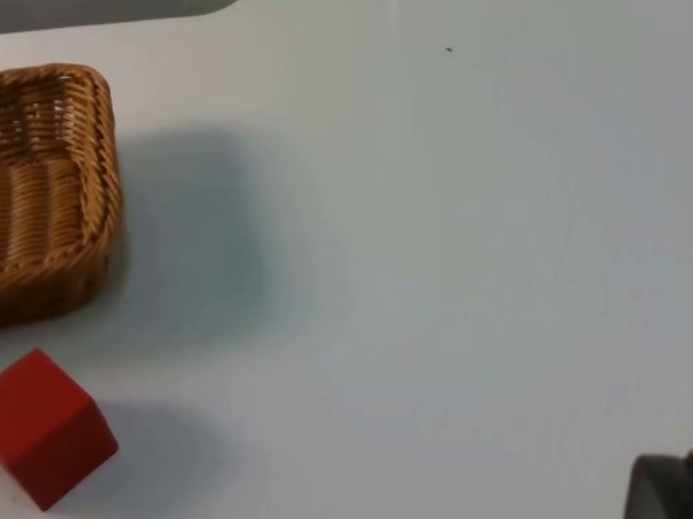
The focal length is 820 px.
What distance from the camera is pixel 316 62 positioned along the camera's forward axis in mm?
678

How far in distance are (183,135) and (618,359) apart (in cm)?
35.5

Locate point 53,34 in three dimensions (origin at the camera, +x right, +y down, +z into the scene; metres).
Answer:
(-0.253, -0.195, 0.733)

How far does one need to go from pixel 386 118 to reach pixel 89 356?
0.28m

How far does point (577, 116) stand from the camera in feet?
2.00

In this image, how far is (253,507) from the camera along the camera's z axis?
41.3 centimetres

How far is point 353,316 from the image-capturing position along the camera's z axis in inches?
19.43

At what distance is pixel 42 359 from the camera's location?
0.42 metres

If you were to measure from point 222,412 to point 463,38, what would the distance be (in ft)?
1.29

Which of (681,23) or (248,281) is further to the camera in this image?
(681,23)

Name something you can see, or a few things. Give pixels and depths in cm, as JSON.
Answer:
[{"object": "cube", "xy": [34, 425], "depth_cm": 39.5}]

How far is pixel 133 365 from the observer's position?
481 millimetres

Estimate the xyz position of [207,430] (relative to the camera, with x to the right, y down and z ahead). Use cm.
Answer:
(-7.5, 9.4, 44.6)

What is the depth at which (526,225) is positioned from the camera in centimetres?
53.6

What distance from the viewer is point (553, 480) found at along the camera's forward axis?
1.346 ft

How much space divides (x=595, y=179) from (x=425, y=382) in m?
0.20

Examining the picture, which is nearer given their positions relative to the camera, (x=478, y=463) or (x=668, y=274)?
(x=478, y=463)
